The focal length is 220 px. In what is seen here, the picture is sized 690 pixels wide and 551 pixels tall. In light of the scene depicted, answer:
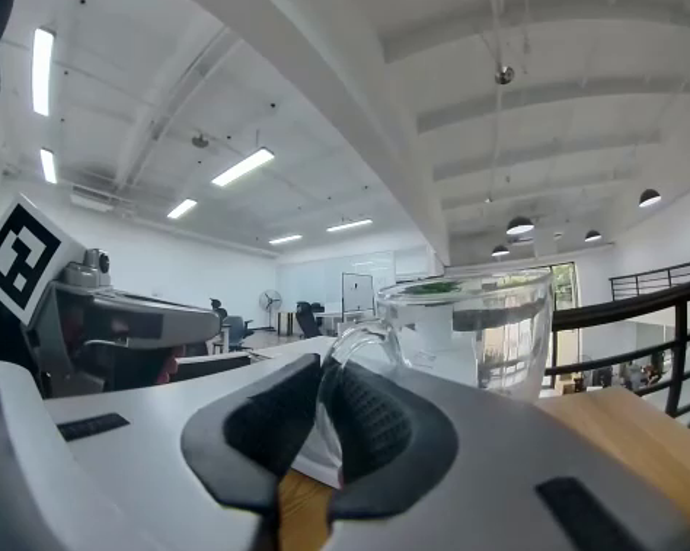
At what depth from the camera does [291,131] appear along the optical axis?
318.4 cm

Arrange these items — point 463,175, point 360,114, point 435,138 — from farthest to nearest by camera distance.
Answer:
point 463,175, point 435,138, point 360,114

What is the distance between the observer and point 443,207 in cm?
584.3

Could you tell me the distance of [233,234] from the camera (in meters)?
6.13

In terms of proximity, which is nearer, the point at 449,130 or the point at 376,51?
the point at 376,51

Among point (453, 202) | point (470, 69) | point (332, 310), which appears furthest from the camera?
point (332, 310)

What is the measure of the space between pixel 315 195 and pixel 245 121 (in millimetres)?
3013

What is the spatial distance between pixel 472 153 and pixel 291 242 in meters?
5.64

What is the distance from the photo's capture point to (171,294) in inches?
192.83

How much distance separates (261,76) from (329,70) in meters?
2.15

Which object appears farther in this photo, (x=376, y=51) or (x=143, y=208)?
(x=143, y=208)

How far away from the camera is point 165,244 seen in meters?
4.79

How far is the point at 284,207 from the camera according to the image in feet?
20.06

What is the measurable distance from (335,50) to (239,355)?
1535mm

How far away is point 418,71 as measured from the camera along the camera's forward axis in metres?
2.18

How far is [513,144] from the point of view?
3448 mm

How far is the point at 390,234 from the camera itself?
21.493 feet

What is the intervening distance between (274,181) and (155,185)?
9.928 feet

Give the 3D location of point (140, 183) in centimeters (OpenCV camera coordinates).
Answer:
(-491.9, -207.6, 374.1)

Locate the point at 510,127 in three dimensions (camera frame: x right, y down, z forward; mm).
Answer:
(3106, -2576, 3005)

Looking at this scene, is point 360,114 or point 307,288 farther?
point 307,288

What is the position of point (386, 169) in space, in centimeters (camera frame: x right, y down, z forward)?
(38.3, -93.3, 180.8)

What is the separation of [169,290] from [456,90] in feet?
24.67
